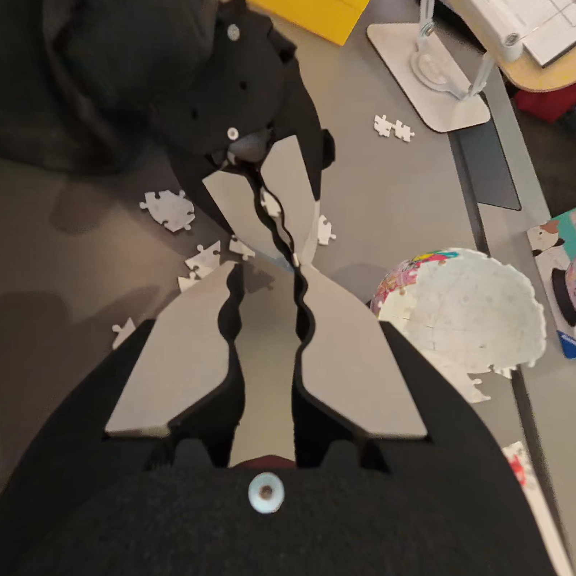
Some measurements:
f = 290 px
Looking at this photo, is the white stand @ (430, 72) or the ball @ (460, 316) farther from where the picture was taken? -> It's the white stand.
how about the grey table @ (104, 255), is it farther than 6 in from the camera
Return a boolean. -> true
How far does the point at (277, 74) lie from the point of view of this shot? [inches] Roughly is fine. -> Estimated at 6 in.
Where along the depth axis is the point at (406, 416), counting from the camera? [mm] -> The point at (406, 416) sits about 67 mm away.
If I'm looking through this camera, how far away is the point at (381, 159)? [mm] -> 413 mm or so.
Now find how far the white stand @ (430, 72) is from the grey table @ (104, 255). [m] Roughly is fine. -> About 0.57 m apart.
